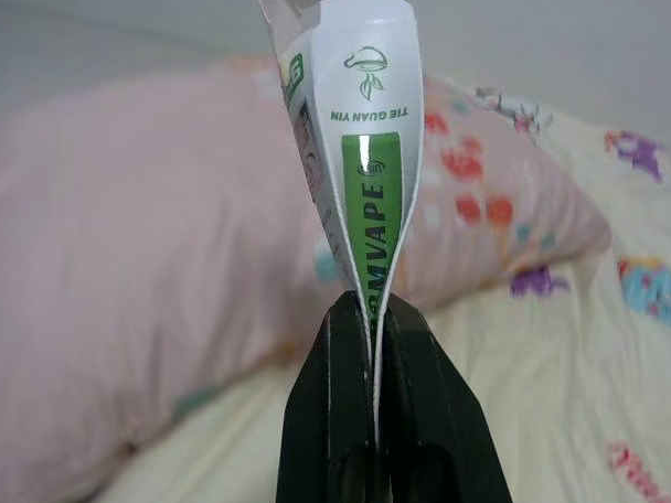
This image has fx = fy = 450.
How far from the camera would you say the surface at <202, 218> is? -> Somewhere near 0.300 m.
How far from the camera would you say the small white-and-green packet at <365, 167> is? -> Somewhere near 0.118 m.
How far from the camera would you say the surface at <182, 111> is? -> Somewhere near 0.381 m.
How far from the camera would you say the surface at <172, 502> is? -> Somewhere near 0.278 m.
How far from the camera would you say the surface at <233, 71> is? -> Somewhere near 0.446 m.
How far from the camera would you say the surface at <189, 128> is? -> Somewhere near 0.364 m.
